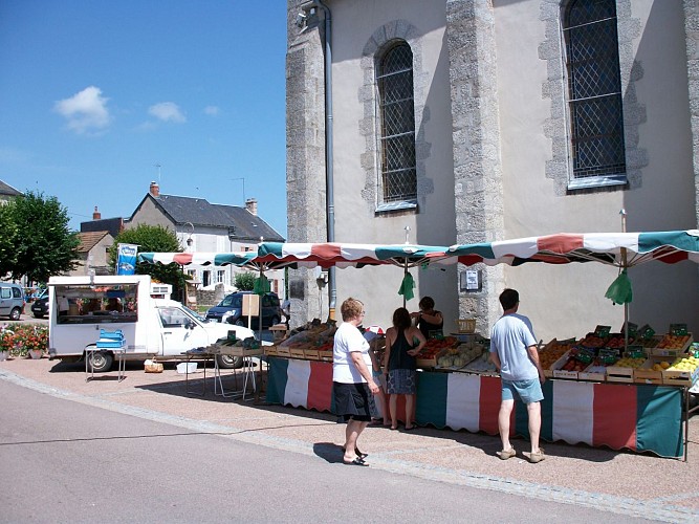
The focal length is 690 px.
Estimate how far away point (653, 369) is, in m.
7.143
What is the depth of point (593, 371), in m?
7.453
